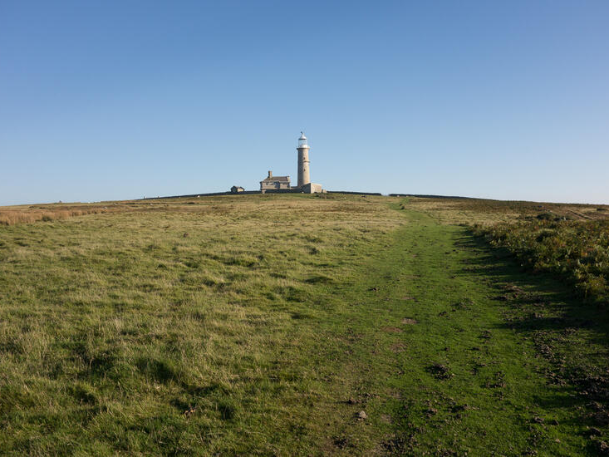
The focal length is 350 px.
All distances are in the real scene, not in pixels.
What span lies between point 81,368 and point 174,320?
3.18 meters

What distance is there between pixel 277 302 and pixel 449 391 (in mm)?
7128

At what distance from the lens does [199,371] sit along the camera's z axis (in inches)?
293

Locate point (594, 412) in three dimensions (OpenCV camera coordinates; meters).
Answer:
(4.87, 3.09, 5.92)

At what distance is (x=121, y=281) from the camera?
15.1 meters

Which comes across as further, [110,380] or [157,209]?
[157,209]

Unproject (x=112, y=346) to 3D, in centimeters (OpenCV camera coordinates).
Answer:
(-468, 289, 857)

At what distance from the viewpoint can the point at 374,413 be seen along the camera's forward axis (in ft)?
20.0

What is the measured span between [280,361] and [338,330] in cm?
245

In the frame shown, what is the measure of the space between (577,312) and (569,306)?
582 millimetres

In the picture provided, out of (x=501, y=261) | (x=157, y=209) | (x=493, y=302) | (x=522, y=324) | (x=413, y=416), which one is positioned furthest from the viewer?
(x=157, y=209)

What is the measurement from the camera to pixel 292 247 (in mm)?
23357

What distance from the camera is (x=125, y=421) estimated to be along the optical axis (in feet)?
19.3

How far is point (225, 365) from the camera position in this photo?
786 centimetres

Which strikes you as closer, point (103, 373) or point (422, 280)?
point (103, 373)

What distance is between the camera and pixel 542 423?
570 centimetres

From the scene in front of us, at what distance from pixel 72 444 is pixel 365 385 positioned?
16.5 feet

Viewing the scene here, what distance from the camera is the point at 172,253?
21262 millimetres

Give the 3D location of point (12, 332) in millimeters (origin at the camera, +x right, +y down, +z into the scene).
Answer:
(-7877, 2821, 9488)

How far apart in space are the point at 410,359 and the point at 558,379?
9.33 ft

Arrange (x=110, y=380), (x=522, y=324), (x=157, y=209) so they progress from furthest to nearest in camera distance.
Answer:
(x=157, y=209)
(x=522, y=324)
(x=110, y=380)

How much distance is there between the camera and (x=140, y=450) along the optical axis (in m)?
5.31

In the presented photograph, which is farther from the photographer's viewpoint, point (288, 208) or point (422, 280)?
point (288, 208)
